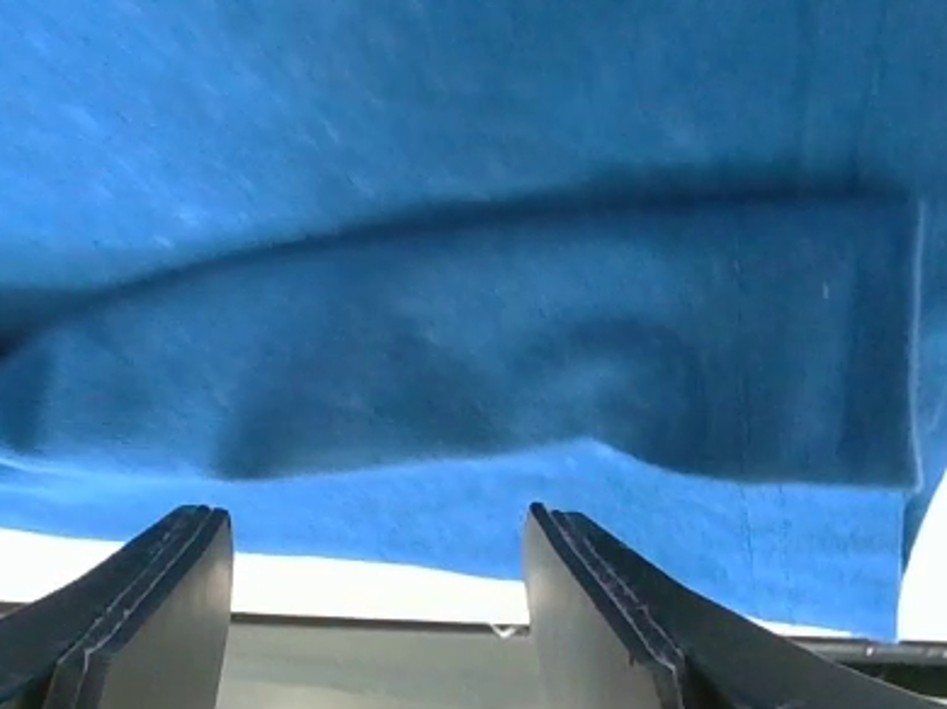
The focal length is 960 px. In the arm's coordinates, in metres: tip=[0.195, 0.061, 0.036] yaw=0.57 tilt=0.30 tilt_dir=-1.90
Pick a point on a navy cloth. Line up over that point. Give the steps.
Navy cloth: at (365, 183)
Where the gripper would land: (372, 466)
Gap right in the picture ≈ -0.007 m
Gap up in the picture ≈ 0.039 m
Picture right, in the arm's axes = (cos(yaw), sin(yaw)) = (cos(0.57), sin(0.57)) = (0.842, 0.540)
Picture up, in the arm's axes = (-sin(yaw), cos(yaw)) = (-0.540, 0.842)
Move = gap right × picture right + gap up × picture up = -0.007 × (0.842, 0.540) + 0.039 × (-0.540, 0.842) = (-0.027, 0.029) m
Goal = tip + move = (0.195, 0.061) + (-0.027, 0.029) = (0.168, 0.090) m
Length of the move = √((-0.027)² + 0.029²) = 0.040 m
Lined up before the move (within 0.02 m)? 0.040 ≥ 0.02, so no
